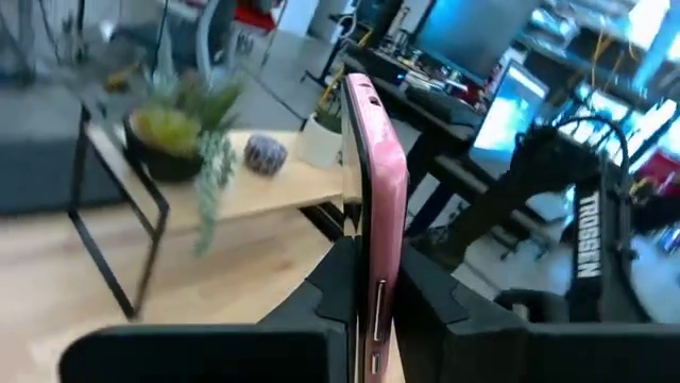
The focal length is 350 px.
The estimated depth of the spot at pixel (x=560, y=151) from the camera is 0.432 m.
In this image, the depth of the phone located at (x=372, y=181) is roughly 0.073 m.
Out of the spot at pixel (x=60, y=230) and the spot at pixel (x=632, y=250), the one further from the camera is the spot at pixel (x=60, y=230).
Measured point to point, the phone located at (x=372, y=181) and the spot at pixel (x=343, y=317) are 0.028 m apart.
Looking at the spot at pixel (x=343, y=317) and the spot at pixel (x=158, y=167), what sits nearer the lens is the spot at pixel (x=343, y=317).
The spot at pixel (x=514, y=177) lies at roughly 0.502 m from the camera.
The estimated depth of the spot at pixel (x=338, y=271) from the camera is 0.080 m.
